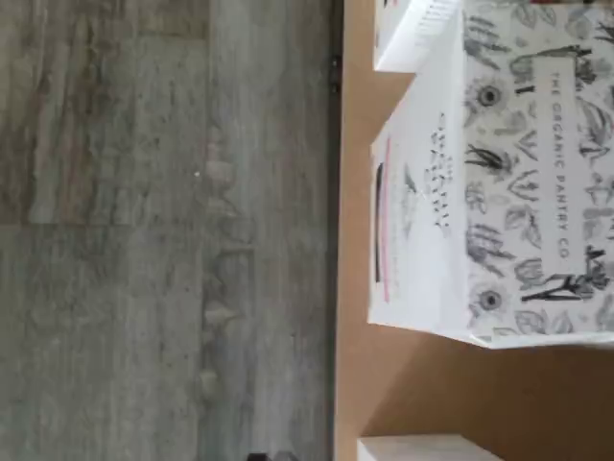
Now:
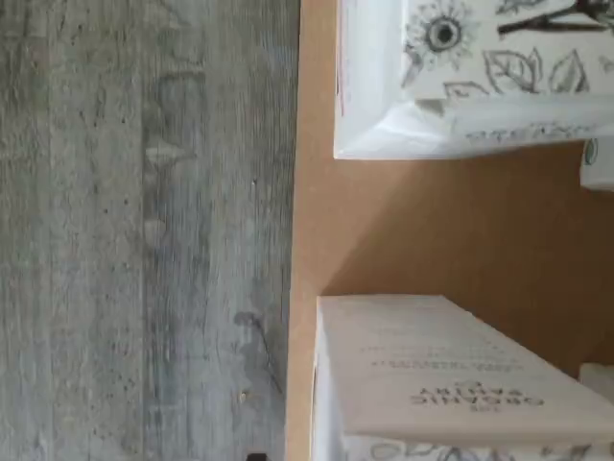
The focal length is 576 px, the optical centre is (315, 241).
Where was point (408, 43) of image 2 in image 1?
[470, 304]
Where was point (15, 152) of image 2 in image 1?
[96, 318]
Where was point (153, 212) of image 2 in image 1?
[209, 365]
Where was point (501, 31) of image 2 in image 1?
[523, 299]
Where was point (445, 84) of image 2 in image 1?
[494, 329]
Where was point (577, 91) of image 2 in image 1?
[568, 333]
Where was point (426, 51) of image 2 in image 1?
[480, 309]
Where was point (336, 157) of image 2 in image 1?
[369, 321]
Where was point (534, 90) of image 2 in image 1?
[545, 333]
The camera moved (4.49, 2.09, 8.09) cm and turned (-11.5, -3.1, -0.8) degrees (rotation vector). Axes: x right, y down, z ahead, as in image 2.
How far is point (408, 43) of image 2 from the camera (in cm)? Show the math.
Match in image 1: (470, 304)
Lens distortion: small
Corrected for the turn = (470, 304) rotated by (11.5, 3.1, 0.8) degrees = (504, 190)
Shift in y = 190 - 43 = 147 px
Pixels from centre = 190 - 241 = -51 px
Depth = (focal length * move down - pixels from centre * move ahead) / shift = (576 * 2.09 - (-51) * 8.09) / 147 = (1203.84 - (-412.59)) / 147 = 1616.43 / 147 = 11.0 cm
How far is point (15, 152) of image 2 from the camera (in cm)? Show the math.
Match in image 1: (96, 318)
Lens distortion: small
Corrected for the turn = (96, 318) rotated by (11.5, 3.1, 0.8) degrees = (132, 199)
Shift in x = 132 - 15 = 117 px
Pixels from centre = 132 - 315 = -183 px
Depth = (focal length * move right - pixels from centre * move ahead) / shift = (576 * 4.49 - (-183) * 8.09) / 117 = (2586.24 - (-1480.47)) / 117 = 4066.71 / 117 = 34.8 cm
